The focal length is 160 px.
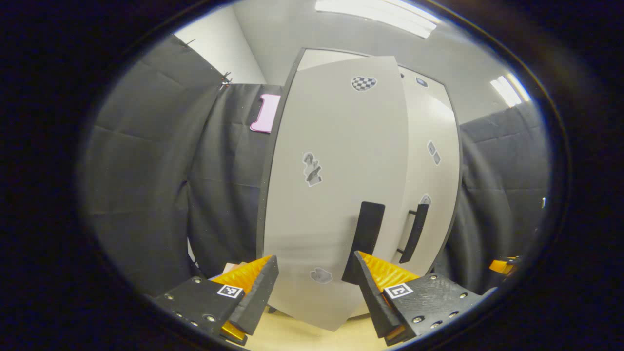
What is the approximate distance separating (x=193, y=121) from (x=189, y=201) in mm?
494

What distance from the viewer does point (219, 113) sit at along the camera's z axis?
2.638 feet

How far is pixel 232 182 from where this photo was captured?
32.85 inches

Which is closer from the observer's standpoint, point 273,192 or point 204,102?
point 273,192

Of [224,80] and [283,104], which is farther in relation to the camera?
[224,80]

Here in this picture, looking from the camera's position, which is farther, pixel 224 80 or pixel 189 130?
pixel 224 80

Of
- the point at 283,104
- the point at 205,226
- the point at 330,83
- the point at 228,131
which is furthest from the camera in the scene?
the point at 228,131

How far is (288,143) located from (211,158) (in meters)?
0.706

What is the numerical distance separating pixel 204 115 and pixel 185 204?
0.588 metres

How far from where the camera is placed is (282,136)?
34.4 cm

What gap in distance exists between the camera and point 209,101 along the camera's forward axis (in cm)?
69.2

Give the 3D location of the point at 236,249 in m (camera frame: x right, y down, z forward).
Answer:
(-0.464, 0.500, 0.777)

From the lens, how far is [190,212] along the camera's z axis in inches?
25.68

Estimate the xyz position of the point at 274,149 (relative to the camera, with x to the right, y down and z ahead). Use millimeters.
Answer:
(-88, -72, 351)

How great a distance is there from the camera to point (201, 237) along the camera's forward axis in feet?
2.108

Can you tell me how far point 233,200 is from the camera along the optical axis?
82.1cm

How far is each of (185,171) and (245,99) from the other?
69.5 centimetres

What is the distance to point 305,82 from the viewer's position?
33.3cm

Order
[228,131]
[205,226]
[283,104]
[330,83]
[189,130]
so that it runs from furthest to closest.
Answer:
[228,131], [205,226], [189,130], [283,104], [330,83]

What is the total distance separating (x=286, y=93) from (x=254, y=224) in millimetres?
793

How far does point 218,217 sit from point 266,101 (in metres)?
0.938

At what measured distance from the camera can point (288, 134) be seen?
0.337 m

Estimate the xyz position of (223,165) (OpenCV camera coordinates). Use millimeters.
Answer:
(-538, -83, 830)
